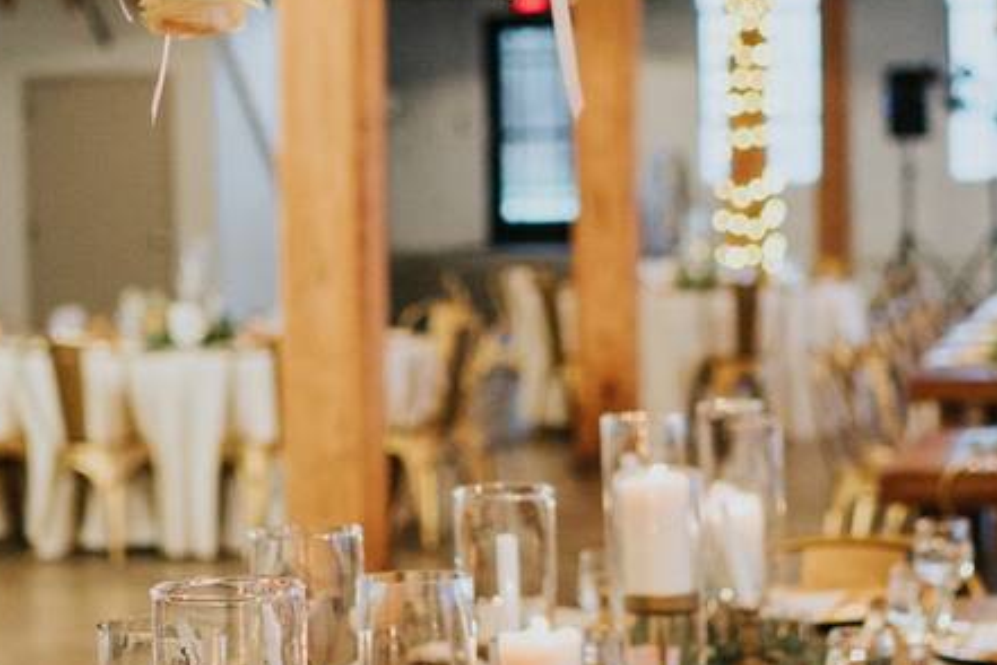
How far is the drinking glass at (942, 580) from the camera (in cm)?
401.6
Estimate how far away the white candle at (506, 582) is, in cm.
320.9
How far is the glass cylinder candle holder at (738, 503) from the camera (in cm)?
400.4
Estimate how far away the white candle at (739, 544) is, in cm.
393.2
